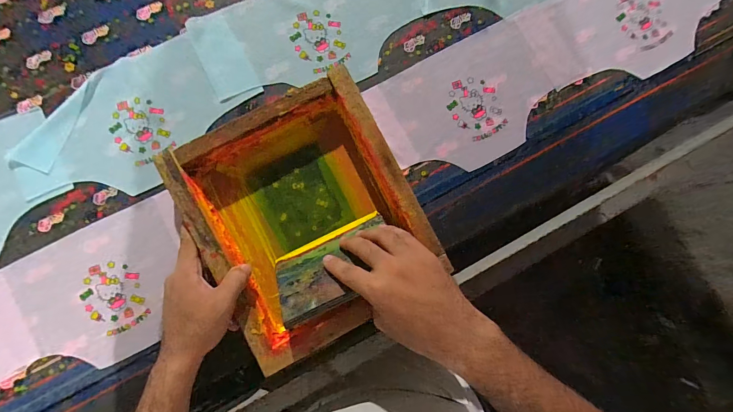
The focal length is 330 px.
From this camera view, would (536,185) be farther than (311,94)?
Yes

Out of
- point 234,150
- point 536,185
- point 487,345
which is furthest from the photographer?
point 536,185

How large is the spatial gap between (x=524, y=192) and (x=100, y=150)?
0.569 m

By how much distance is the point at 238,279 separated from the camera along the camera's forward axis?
352 millimetres

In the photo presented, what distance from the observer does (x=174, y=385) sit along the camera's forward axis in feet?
1.068

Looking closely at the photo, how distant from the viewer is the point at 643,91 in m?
0.474

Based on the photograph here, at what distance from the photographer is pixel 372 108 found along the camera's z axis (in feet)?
1.457

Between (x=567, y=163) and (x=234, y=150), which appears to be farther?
(x=567, y=163)

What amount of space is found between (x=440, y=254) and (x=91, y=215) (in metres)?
0.442

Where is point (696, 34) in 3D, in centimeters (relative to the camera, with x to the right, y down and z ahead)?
(50.0, -26.0, 49.6)

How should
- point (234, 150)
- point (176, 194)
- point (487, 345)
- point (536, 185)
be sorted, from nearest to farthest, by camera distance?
point (487, 345) < point (176, 194) < point (234, 150) < point (536, 185)

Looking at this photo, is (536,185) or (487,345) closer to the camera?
(487,345)

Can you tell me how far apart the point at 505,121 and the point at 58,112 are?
1.954 ft

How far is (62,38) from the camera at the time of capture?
0.439 metres

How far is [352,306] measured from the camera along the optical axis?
0.377 metres

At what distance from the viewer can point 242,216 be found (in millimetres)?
423

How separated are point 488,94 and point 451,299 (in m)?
0.305

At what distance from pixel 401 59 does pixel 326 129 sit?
145mm

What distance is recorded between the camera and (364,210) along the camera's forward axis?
1.411ft

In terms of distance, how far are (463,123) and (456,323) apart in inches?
10.95

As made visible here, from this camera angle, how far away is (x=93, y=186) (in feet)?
1.381

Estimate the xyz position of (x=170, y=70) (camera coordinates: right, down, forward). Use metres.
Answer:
(-0.261, -0.180, 0.436)

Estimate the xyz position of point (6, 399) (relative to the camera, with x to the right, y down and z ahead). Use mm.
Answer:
(-437, 235, 398)
